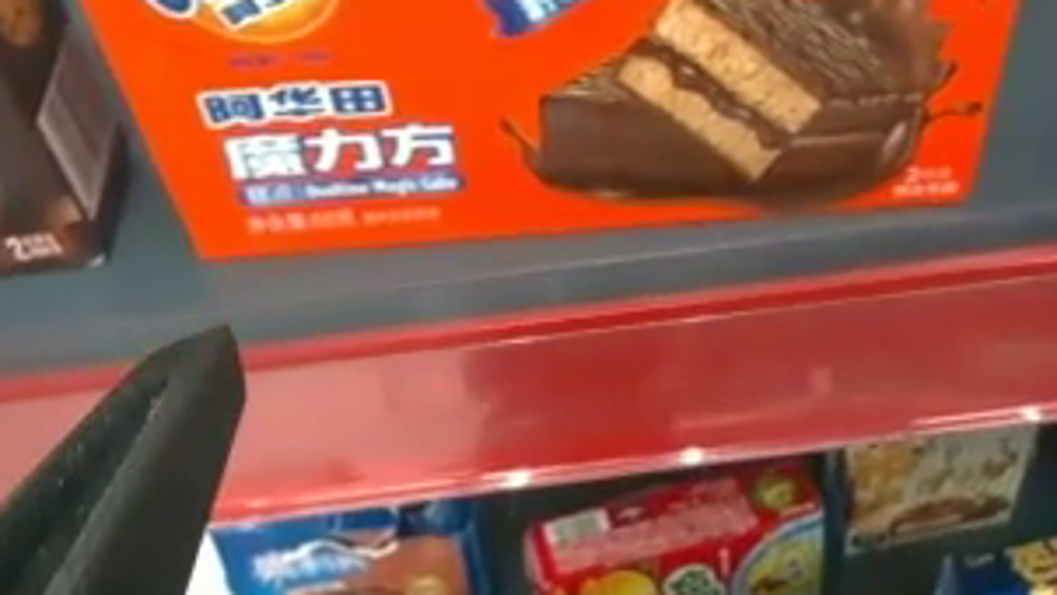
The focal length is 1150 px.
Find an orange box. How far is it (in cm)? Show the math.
Position in the image: (481, 15)
Endpoints: (96, 29), (1006, 29)
Size in pixels = 1006 - 96 = 910 px
Physical size ≈ 18.0 cm
Distance = focal length × physical size / size in pixels = 1150 × 18.0 / 910 = 22.7 cm
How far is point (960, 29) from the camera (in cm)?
22.8
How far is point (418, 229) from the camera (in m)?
0.265
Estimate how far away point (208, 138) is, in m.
0.245
